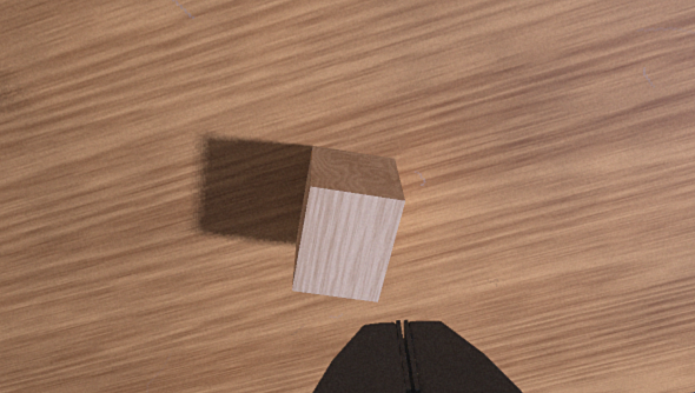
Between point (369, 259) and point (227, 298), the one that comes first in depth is point (369, 259).
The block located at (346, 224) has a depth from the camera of 0.183 m.
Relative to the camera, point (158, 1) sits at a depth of 0.179 m.
